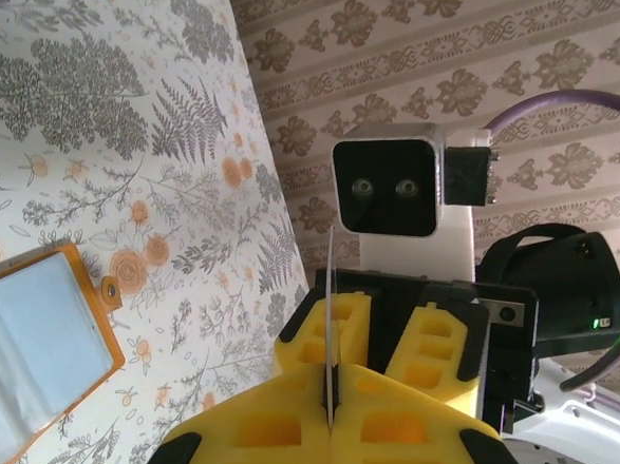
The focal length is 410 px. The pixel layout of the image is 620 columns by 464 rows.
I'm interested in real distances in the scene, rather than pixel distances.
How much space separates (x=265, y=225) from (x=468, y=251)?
1.439ft

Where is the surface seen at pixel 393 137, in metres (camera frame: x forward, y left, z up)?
(0.150, -0.031, 0.035)

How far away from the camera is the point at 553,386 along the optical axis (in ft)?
0.955

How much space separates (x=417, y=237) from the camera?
16.5 cm

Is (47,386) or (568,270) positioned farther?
(47,386)

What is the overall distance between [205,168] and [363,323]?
1.228ft

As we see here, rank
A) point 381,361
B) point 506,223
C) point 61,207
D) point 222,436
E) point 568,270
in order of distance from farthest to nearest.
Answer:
point 506,223 → point 61,207 → point 568,270 → point 381,361 → point 222,436

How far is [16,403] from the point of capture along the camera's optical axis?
0.244 m

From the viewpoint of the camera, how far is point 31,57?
30.1 cm

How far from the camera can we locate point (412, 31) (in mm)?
598

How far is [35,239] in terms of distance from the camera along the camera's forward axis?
282 mm

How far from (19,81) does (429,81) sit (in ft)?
1.678

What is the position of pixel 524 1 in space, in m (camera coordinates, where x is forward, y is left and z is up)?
(0.540, -0.288, 0.310)

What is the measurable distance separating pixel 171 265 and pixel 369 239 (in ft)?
0.873

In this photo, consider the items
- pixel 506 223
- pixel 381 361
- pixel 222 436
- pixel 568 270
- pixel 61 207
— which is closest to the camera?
pixel 222 436

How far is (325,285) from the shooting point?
0.577ft

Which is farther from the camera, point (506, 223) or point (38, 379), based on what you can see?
point (506, 223)

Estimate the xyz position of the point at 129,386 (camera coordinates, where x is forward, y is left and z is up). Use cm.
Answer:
(33.1, 14.5, -12.4)

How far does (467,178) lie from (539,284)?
3.89 inches

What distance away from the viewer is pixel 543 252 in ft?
0.729

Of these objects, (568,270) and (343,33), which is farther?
(343,33)

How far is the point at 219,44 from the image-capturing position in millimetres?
554

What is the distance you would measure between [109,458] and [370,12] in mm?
630
